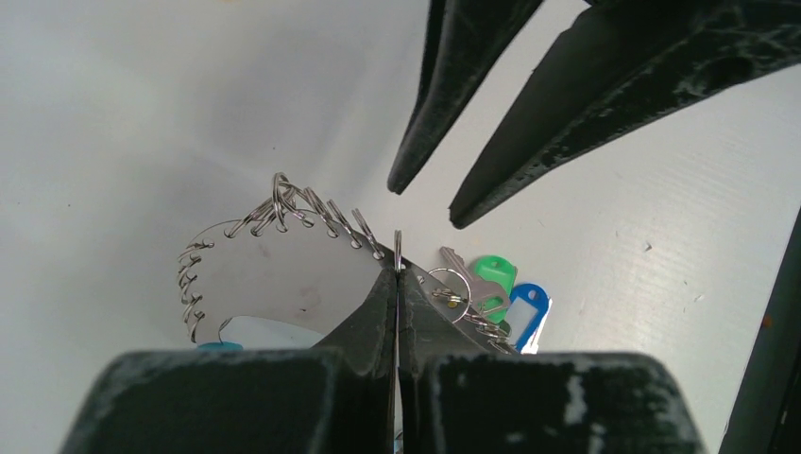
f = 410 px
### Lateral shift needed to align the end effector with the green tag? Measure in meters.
Right: 0.054 m.

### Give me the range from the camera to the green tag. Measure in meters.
Approx. 0.233 m.

